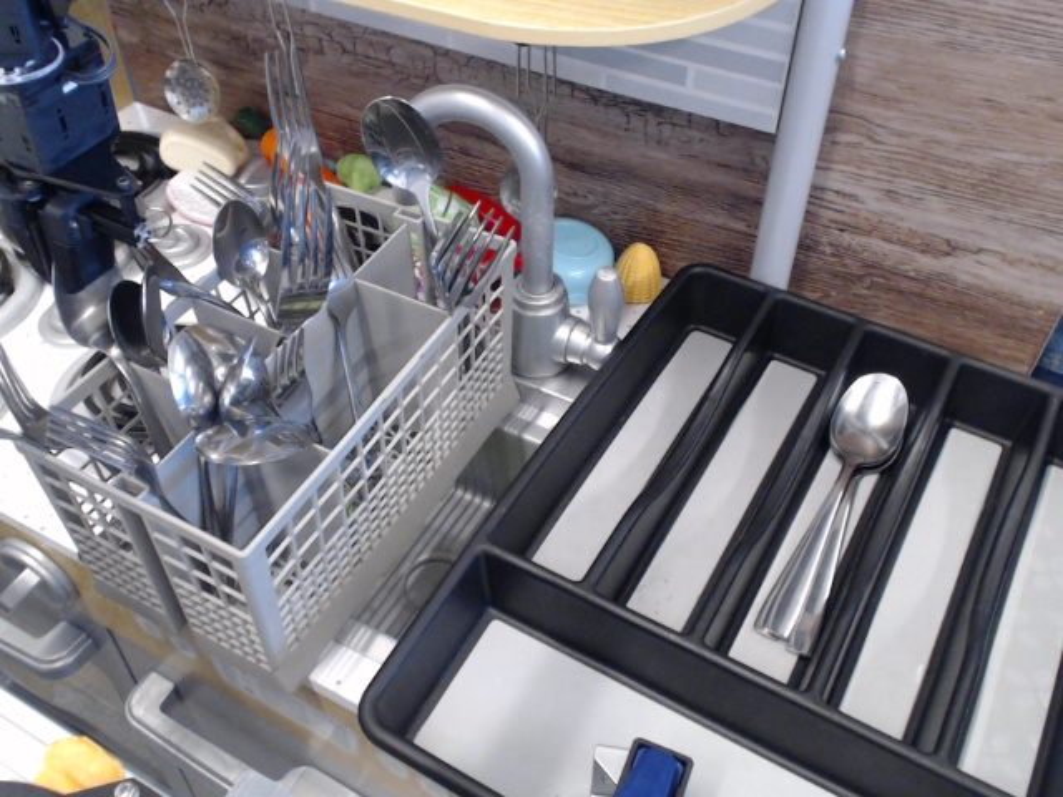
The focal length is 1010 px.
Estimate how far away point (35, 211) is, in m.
0.46
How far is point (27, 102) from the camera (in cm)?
39.6
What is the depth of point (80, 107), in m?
0.42
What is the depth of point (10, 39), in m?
0.38
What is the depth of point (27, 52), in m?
0.39
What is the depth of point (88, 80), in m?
0.42
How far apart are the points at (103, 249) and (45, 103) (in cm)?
8.1
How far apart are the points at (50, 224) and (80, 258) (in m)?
0.02
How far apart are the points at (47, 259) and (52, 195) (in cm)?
4.7
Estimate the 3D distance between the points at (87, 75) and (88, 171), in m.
0.04
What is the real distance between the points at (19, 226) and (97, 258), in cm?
3.4
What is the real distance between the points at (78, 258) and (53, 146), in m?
0.05
